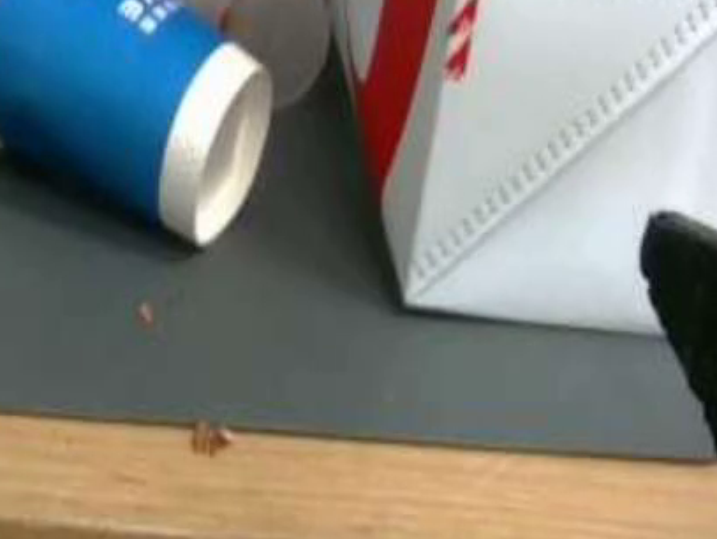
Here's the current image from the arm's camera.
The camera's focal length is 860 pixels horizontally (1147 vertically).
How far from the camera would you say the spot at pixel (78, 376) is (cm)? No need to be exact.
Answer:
26
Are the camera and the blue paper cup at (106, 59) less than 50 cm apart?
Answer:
yes
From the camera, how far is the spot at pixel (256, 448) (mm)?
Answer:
253
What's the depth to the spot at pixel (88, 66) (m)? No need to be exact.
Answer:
0.30
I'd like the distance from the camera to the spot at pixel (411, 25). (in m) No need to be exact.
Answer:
0.31
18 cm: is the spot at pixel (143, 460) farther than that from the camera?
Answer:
yes
